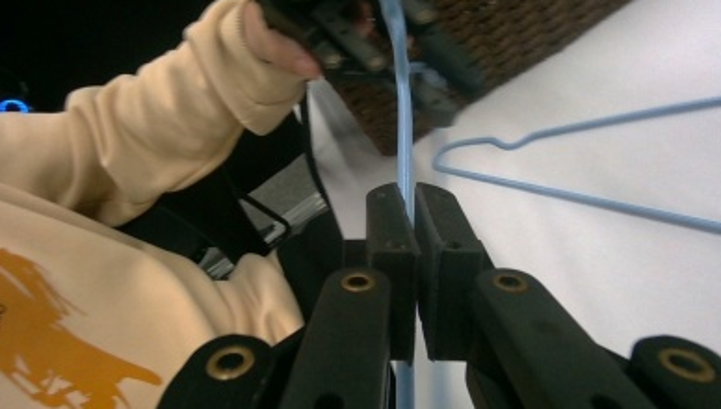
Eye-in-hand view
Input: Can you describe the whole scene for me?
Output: Black gripper jaws in the foreground are closed around a thin light-blue rod, and another bent blue piece shaped like part of a clothes hanger lies on a white surface. A person in a cream sweatshirt with an orange print is on the left, with a hand on another black device. A brown woven item sits near the top of the view.
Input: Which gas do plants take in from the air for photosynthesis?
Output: Carbon dioxide
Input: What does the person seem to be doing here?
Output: Someone seems to be using hand-held grippers to handle a thin blue hanger-like item over a white surface.
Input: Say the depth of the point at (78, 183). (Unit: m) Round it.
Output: Around 0.40 metres
